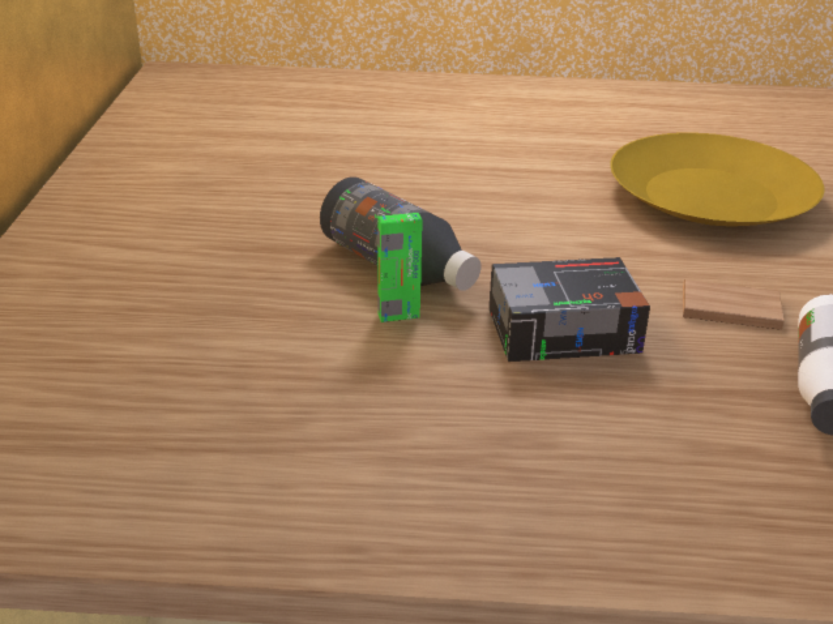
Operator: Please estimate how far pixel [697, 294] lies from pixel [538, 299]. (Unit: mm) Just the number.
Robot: 162
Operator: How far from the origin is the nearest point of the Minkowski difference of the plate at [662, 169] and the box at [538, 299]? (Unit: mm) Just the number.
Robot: 135
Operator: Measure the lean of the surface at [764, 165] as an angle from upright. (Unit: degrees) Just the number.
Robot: 59
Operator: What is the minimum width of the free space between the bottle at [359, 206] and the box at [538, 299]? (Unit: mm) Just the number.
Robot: 17
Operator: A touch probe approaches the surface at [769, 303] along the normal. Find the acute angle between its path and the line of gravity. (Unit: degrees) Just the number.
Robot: 0
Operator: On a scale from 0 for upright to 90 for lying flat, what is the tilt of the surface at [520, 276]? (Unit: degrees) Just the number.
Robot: 90
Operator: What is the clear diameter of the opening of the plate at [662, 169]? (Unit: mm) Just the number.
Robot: 201
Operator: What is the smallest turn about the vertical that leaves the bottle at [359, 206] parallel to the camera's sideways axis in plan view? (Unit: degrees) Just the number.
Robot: 46
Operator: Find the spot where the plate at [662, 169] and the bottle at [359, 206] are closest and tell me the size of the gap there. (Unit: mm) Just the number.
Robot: 201
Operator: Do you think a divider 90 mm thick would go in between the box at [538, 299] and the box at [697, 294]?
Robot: no
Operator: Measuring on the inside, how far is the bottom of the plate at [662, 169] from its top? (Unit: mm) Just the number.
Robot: 24
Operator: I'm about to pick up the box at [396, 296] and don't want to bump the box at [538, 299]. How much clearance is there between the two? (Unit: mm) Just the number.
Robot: 58
